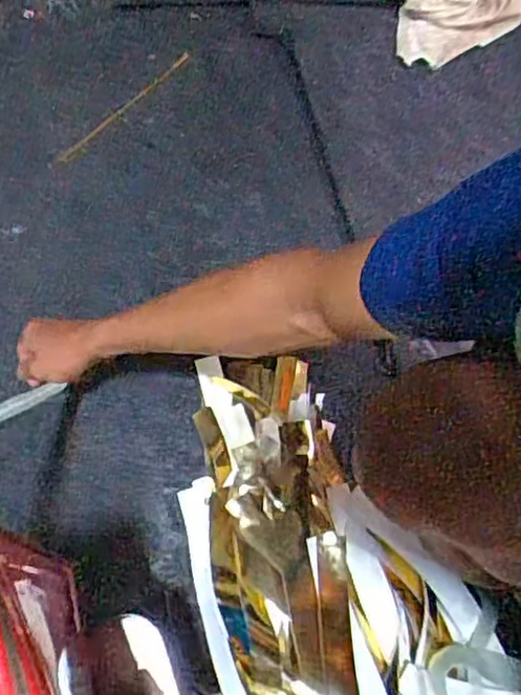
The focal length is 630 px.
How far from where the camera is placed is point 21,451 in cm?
69.3

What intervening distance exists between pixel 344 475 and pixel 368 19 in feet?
2.051

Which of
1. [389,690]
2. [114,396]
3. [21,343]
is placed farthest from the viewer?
[114,396]

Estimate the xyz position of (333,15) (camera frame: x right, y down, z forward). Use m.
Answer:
(0.101, -0.458, 0.845)

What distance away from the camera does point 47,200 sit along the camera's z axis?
2.504ft

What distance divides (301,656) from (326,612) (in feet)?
0.141

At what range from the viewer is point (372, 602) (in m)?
0.614

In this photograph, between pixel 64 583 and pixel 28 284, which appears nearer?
pixel 64 583

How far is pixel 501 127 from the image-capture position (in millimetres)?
961

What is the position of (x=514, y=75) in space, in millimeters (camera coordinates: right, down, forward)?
(370, -399, 927)

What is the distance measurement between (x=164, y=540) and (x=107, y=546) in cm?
6.0

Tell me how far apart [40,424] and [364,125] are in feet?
1.978

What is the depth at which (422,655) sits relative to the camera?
0.599 m

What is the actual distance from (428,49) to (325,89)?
0.515ft

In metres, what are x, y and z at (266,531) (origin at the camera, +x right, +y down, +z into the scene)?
(0.004, 0.177, 0.624)

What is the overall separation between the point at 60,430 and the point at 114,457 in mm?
70

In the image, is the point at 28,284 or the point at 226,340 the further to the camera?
the point at 28,284

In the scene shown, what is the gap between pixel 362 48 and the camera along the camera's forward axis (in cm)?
86.3

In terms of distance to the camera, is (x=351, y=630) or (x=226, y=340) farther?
(x=351, y=630)

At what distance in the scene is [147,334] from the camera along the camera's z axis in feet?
1.841

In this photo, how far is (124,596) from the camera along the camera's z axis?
2.110 ft

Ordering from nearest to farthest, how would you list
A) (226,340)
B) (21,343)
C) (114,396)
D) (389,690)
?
(226,340) → (389,690) → (21,343) → (114,396)

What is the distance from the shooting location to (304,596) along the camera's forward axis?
602mm
